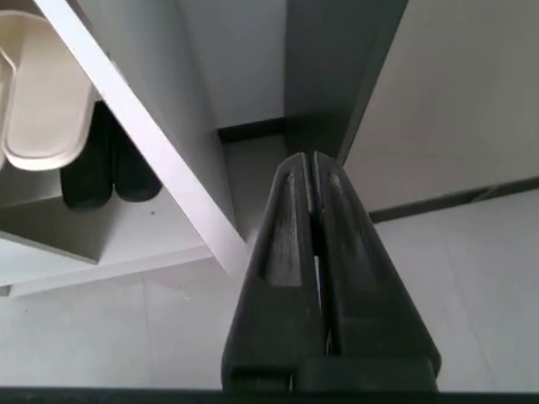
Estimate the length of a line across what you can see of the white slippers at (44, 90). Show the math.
Actual size ≈ 14.8 cm
Edge pixels: (33, 15), (57, 168)
Size in the image = √((57 - 33)² + (168 - 15)²) = 155 px
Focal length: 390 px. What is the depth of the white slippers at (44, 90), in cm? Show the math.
Depth = focal length × actual size / size in the image = 390 × 14.8 / 155 = 37.2 cm
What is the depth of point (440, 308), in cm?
95.2
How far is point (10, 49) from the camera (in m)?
0.374
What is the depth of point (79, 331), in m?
0.935
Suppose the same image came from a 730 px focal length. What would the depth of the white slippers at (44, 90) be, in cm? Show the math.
Depth = focal length × actual size / size in the image = 730 × 14.8 / 155 = 69.7 cm
